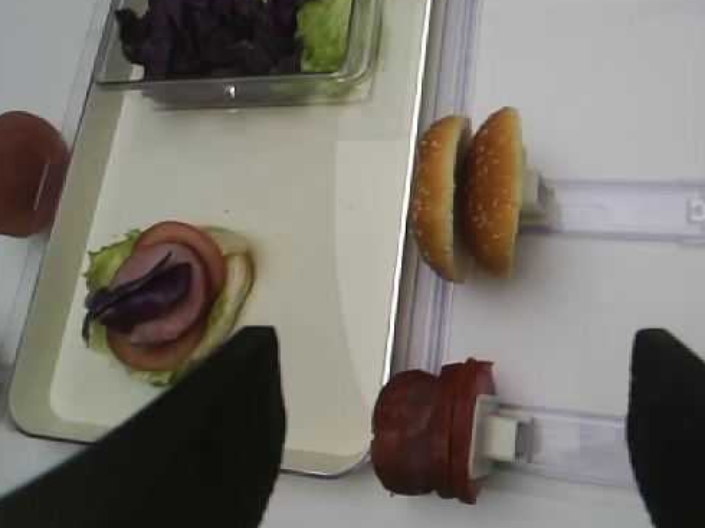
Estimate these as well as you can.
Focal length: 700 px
Would rotating the camera to the left push the bun halves at <468, 194> further from the centre of view?
A. yes
B. no
A
Suppose a half-photo thumbnail must include the bun halves at <468, 194>. Which half, left or right, should it show?
A. left
B. right
B
If pixels are streamed from the bottom row upward, does the meat patties at <432, 428> arrive before the bun halves at <468, 194>?
A. no
B. yes
B
